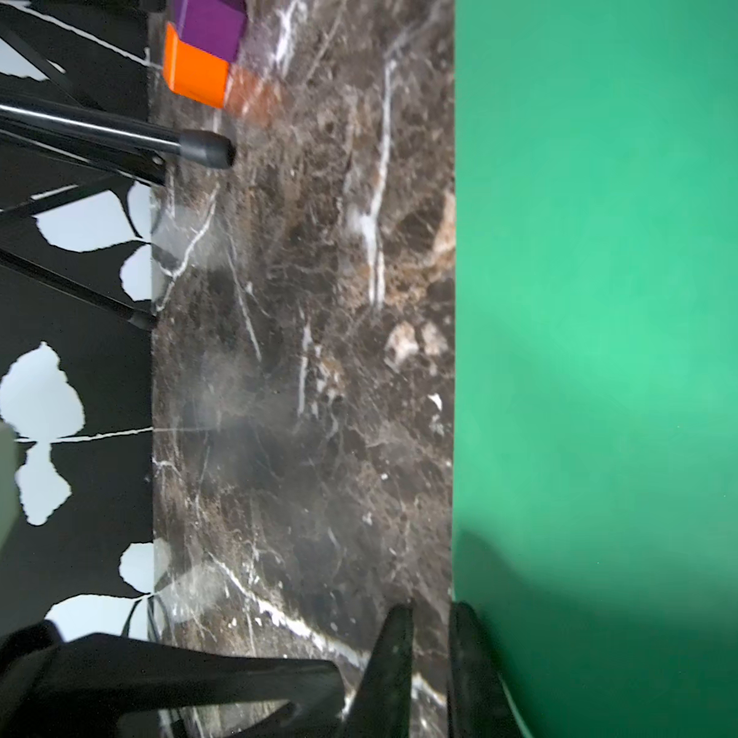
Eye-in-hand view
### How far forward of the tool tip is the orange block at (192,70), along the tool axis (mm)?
223

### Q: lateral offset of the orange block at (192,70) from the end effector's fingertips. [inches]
left: 5.3

